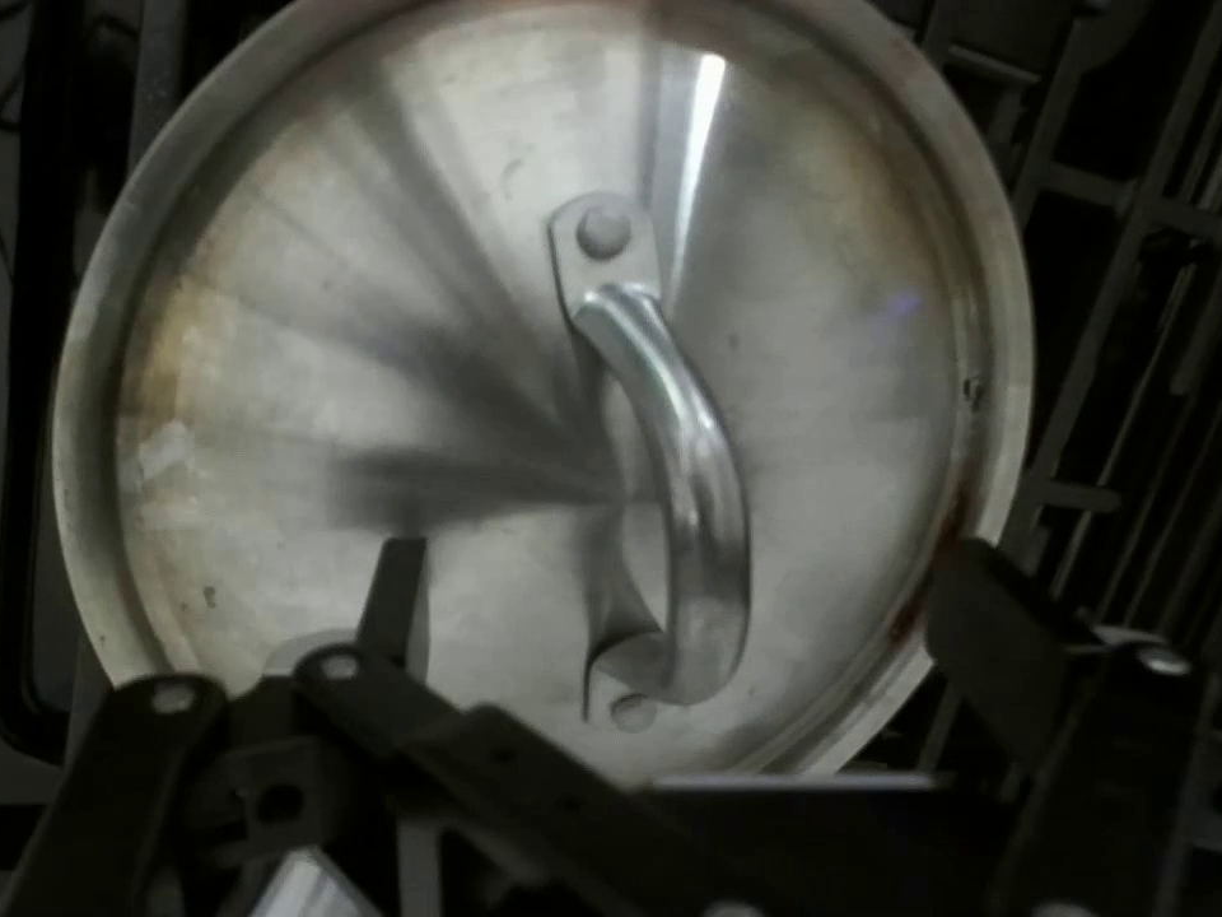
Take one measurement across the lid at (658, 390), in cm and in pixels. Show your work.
Actual size ≈ 18.9 cm
Edges: (59, 390), (1029, 390)
Size in pixels = 1029 − 59 = 970 px
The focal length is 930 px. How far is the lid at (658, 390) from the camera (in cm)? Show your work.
Distance = focal length × actual size / size in pixels = 930 × 18.9 / 970 = 18.1 cm
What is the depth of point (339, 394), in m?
0.17
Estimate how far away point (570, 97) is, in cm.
16.6
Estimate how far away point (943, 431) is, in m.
0.20
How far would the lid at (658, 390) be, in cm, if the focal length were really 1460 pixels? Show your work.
Distance = focal length × actual size / size in pixels = 1460 × 18.9 / 970 = 28.4 cm
